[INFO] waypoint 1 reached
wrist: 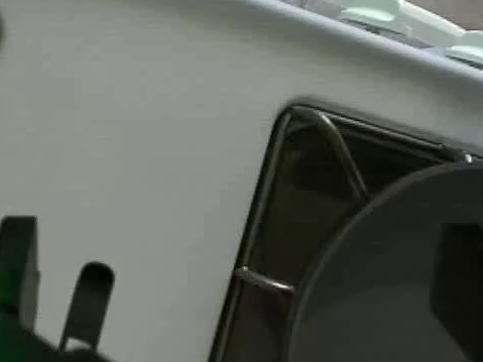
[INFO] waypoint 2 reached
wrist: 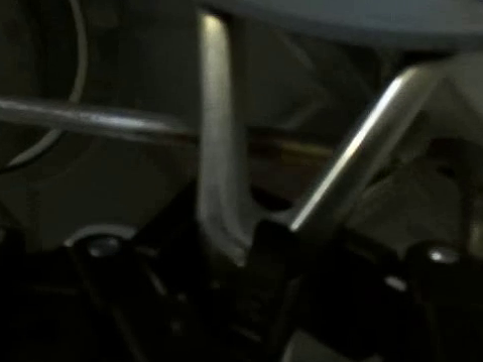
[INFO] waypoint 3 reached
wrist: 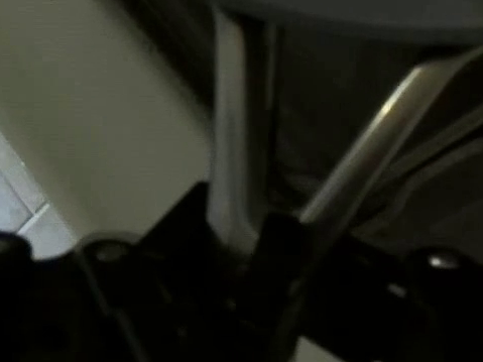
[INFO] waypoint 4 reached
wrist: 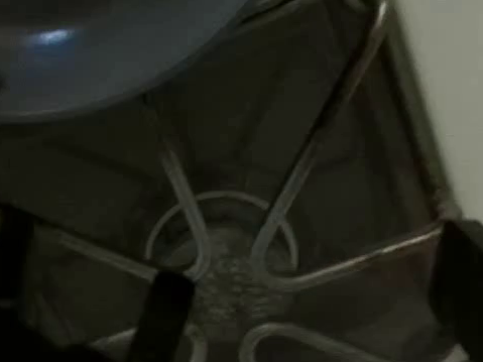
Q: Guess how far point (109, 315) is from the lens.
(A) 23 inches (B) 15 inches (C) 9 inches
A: (B)
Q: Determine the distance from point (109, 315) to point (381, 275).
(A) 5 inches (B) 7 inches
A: (A)
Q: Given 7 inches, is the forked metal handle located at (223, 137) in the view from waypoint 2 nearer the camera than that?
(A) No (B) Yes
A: (B)
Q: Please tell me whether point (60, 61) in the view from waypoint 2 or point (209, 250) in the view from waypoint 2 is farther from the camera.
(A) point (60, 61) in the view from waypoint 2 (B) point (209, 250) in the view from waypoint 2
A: (A)
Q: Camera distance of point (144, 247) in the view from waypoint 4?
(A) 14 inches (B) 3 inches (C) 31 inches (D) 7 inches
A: (A)
